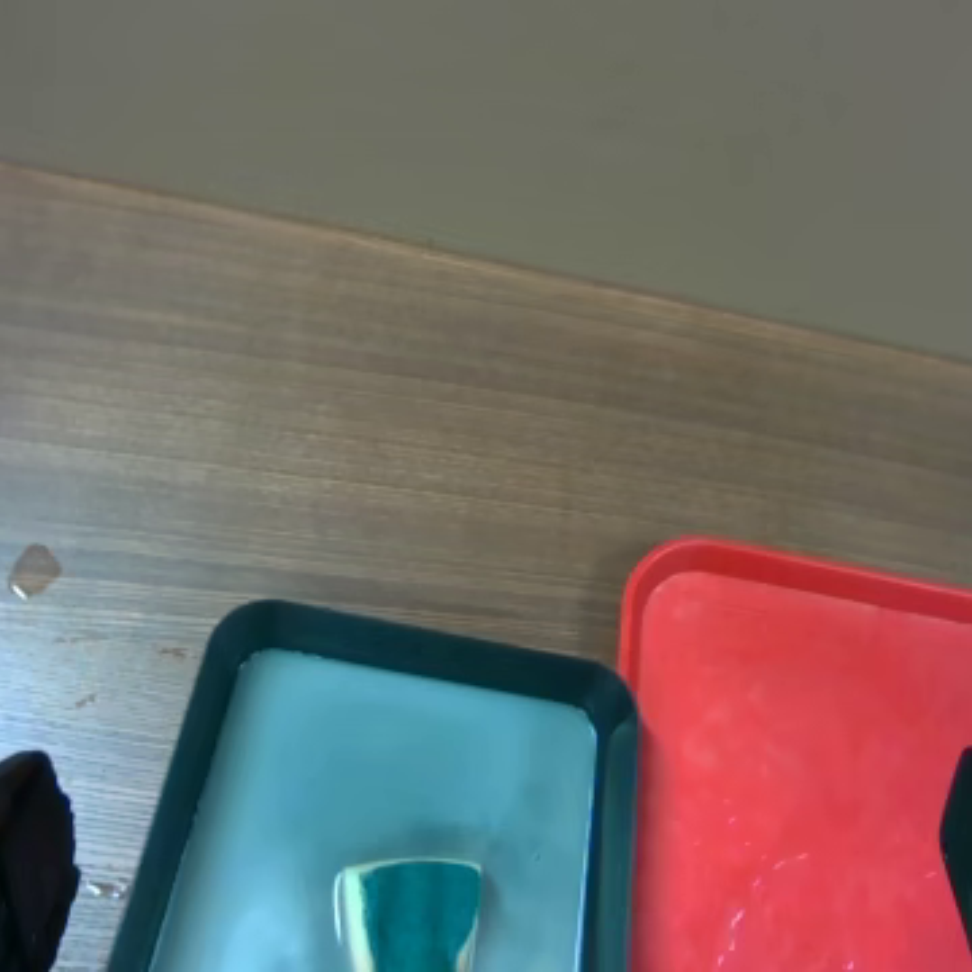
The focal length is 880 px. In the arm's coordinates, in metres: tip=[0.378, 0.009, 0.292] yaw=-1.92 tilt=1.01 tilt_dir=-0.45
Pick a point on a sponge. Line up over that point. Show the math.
Sponge: at (406, 905)
Where the gripper would land: (377, 958)
Gap right in the image ≈ 0.008 m
Gap up in the image ≈ 0.017 m
Image right, in the arm's axes = (cos(yaw), sin(yaw)) = (cos(-1.92), sin(-1.92)) = (-0.342, -0.940)
Image up, in the arm's axes = (-sin(yaw), cos(yaw)) = (0.940, -0.342)
Move = gap right · image right + gap up · image up = 0.008 · (-0.342, -0.940) + 0.017 · (0.940, -0.342) = (0.013, -0.013) m
Goal = tip + move = (0.378, 0.009) + (0.013, -0.013) = (0.391, -0.004) m
Length of the move = √(0.013² + (-0.013)²) = 0.018 m
Lined up before the move (within 0.02 m)? 0.018 < 0.02, so yes
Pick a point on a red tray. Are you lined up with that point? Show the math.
Red tray: at (859, 730)
Where the gripper would land: (377, 958)
Gap right in the image ≈ 0.229 m
Gap up in the image ≈ 0.105 m
Image right, in the arm's axes = (cos(yaw), sin(yaw)) = (cos(-1.92), sin(-1.92)) = (-0.342, -0.940)
Image up, in the arm's axes = (-sin(yaw), cos(yaw)) = (0.940, -0.342)
Move = gap right · image right + gap up · image up = 0.229 · (-0.342, -0.940) + 0.105 · (0.940, -0.342) = (0.020, -0.251) m
Goal = tip + move = (0.378, 0.009) + (0.020, -0.251) = (0.398, -0.242) m
Length of the move = √(0.020² + (-0.251)²) = 0.252 m
Lined up (within 0.02 m)? 0.252 ≥ 0.02, so no
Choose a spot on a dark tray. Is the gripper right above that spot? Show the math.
Dark tray: at (268, 730)
Where the gripper would land: (377, 958)
Gap right in the image ≈ -0.056 m
Gap up in the image ≈ 0.088 m
Image right, in the arm's axes = (cos(yaw), sin(yaw)) = (cos(-1.92), sin(-1.92)) = (-0.342, -0.940)
Image up, in the arm's axes = (-sin(yaw), cos(yaw)) = (0.940, -0.342)
Move = gap right · image right + gap up · image up = -0.056 · (-0.342, -0.940) + 0.088 · (0.940, -0.342) = (0.102, 0.023) m
Goal = tip + move = (0.378, 0.009) + (0.102, 0.023) = (0.480, 0.032) m
Length of the move = √(0.102² + 0.023²) = 0.105 m
Lined up (within 0.02 m)? 0.105 ≥ 0.02, so no
